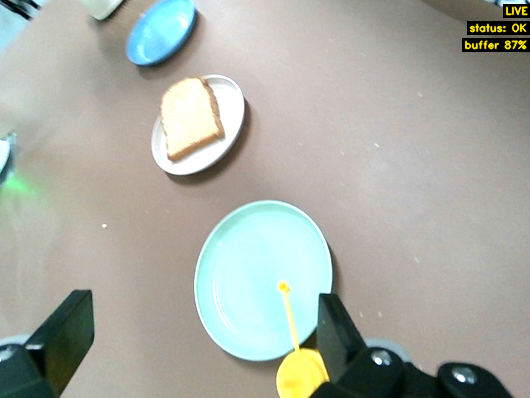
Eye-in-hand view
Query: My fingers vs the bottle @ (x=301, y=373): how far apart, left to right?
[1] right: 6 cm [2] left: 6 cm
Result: 1
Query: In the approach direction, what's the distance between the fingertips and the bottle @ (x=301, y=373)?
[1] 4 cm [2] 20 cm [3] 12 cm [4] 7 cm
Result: 3
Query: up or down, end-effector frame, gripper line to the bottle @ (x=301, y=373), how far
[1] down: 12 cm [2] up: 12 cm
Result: 1
